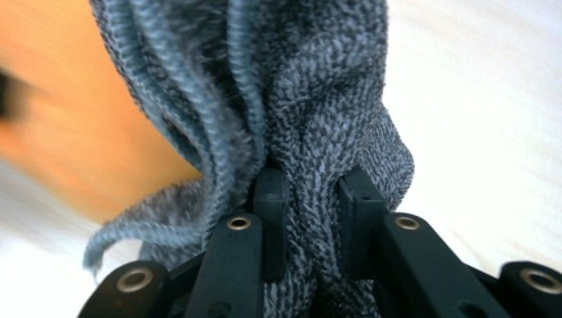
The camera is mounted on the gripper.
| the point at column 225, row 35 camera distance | 3 inches |
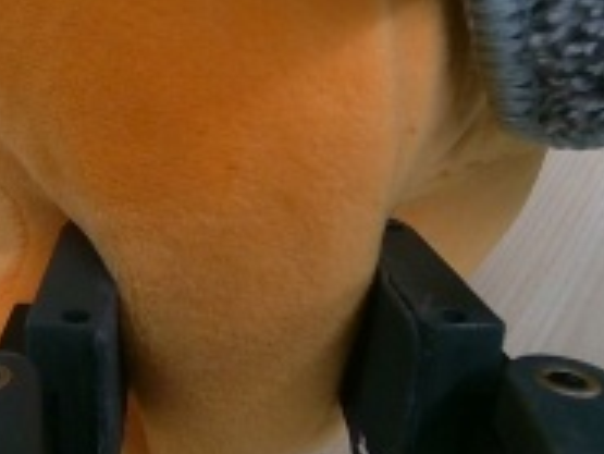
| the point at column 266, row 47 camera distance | 3 inches |
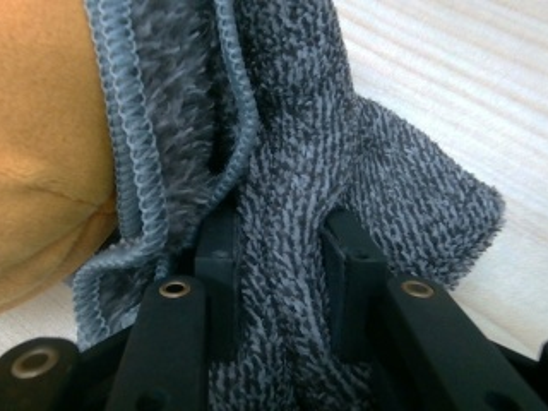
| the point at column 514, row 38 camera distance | 6 inches |
